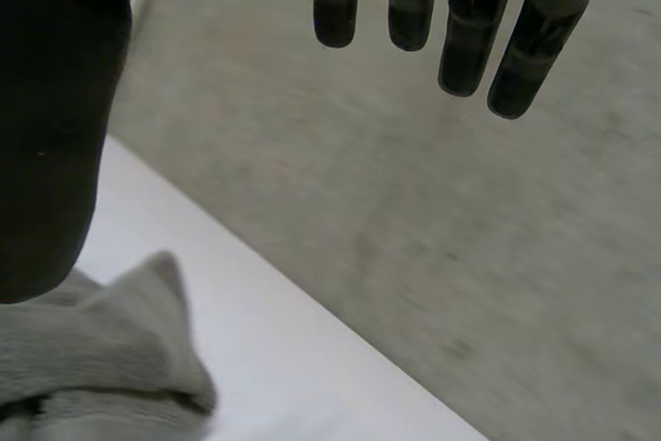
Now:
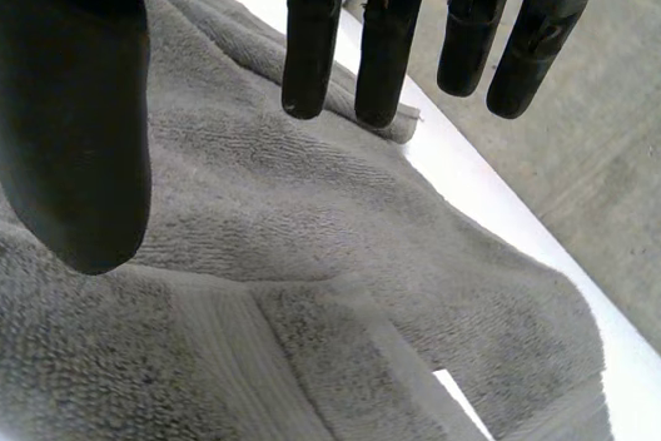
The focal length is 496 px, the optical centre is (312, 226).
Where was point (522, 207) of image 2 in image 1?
[298, 293]
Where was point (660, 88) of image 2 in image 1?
[373, 172]
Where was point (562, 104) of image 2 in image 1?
[306, 195]
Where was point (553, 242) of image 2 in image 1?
[330, 319]
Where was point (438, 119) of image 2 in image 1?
[206, 227]
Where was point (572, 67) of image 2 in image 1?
[306, 161]
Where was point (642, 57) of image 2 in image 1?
[354, 148]
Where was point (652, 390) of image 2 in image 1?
[425, 440]
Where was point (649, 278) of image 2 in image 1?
[408, 331]
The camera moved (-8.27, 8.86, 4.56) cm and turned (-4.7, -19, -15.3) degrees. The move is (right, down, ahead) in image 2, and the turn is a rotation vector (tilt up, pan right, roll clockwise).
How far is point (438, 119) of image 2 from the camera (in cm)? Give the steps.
Match in image 1: (206, 227)
Lens distortion: small
Corrected for the turn = (206, 227) rotated by (4.7, 19, 15.3) degrees = (379, 181)
Parallax in y = 181 - 119 = 62 px
Pixels from centre = 181 - 226 = -45 px
Depth = (focal length * move down - pixels from centre * move ahead) / parallax = (496 * 8.86 - (-45) * 4.56) / 62 = (4394.56 - (-205.2)) / 62 = 4599.76 / 62 = 74.2 cm
